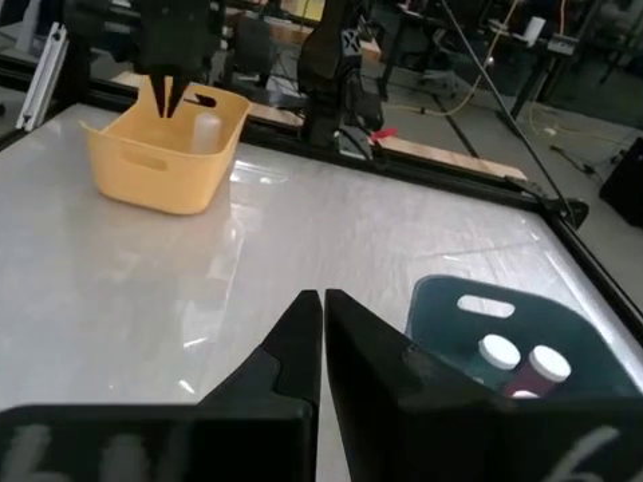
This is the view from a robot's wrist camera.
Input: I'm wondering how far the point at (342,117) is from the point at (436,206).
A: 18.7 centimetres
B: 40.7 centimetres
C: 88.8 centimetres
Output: A
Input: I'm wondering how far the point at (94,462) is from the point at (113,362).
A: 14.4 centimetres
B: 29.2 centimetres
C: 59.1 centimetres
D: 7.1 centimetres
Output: B
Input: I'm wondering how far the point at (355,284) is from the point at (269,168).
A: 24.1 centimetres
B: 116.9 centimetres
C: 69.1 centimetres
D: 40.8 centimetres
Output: A
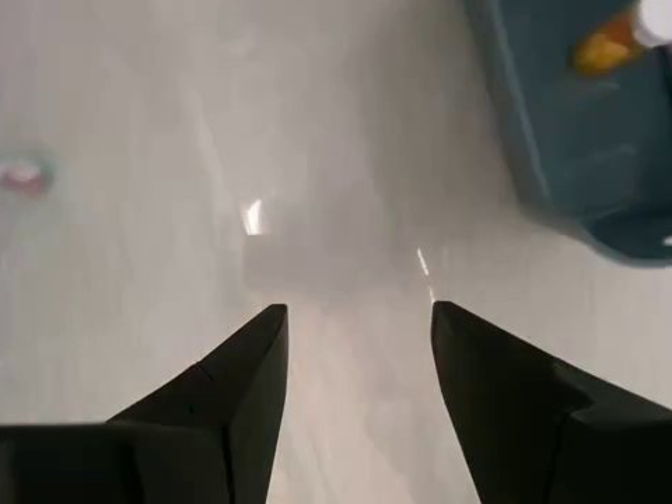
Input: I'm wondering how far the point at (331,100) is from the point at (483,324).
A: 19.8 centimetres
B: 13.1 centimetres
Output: A
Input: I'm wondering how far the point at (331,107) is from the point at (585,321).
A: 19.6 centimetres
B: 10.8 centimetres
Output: A
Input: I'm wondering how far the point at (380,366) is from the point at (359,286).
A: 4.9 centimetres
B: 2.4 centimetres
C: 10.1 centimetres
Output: A
